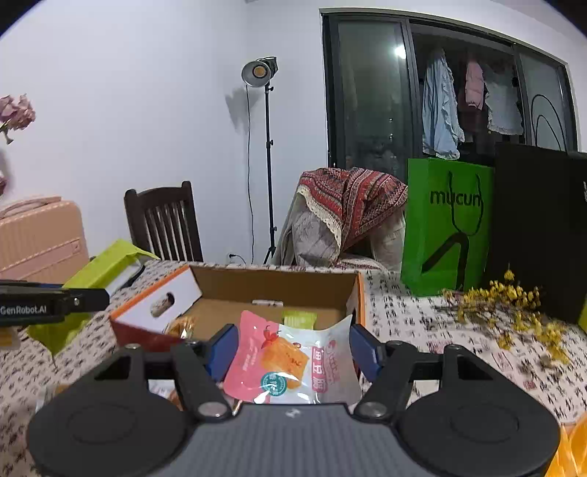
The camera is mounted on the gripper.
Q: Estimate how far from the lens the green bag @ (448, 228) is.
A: about 0.458 m
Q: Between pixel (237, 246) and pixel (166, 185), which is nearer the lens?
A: pixel (166, 185)
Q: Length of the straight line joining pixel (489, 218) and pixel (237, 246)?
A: about 1.588 m
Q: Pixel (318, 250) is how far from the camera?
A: about 1.088 m
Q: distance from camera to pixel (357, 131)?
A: about 1.784 m
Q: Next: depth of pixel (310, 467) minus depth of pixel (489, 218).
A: about -0.405 m
